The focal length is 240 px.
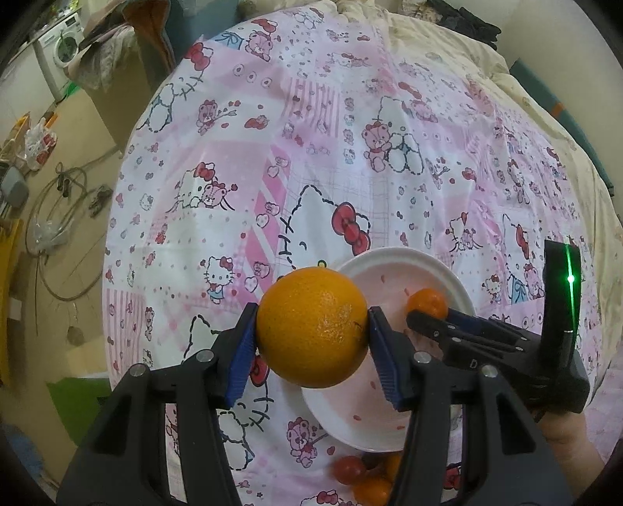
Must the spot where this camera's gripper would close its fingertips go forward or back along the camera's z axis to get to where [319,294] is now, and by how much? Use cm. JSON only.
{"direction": "back", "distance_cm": 3.1}

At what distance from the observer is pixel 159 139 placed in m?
0.209

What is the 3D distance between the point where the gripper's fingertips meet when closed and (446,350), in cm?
9.8

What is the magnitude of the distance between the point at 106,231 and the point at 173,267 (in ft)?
0.358

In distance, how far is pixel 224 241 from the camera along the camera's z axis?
0.628ft

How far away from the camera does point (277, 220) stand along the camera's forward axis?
21.3 centimetres

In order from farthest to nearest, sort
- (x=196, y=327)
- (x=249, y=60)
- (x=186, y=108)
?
(x=249, y=60)
(x=186, y=108)
(x=196, y=327)

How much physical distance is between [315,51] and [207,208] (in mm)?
348

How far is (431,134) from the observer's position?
12.85 inches

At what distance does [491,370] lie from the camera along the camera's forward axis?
0.190 feet

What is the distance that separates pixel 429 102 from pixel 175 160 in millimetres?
435

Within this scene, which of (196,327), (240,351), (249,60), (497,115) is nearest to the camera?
(240,351)

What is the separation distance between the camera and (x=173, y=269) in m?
0.180

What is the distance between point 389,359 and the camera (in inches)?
3.02

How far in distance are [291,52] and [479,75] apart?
2.976 feet

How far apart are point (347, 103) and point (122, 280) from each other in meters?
0.368

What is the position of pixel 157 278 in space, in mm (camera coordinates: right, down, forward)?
(-138, 25, 179)

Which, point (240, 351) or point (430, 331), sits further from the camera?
point (430, 331)

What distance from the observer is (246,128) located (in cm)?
23.6

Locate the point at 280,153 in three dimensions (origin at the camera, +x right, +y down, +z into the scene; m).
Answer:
(-0.034, -0.101, 0.235)

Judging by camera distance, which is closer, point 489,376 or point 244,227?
point 489,376

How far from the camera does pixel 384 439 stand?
15.8 centimetres

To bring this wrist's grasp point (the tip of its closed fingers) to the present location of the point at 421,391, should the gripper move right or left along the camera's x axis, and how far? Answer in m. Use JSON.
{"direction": "right", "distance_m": 0.034}

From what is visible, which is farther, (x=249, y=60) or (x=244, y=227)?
(x=249, y=60)

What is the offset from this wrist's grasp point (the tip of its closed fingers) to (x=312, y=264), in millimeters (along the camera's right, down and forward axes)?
(0, -21, 91)

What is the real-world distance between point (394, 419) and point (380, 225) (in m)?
0.202

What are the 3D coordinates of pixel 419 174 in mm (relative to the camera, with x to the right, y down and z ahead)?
(129, -91, 261)
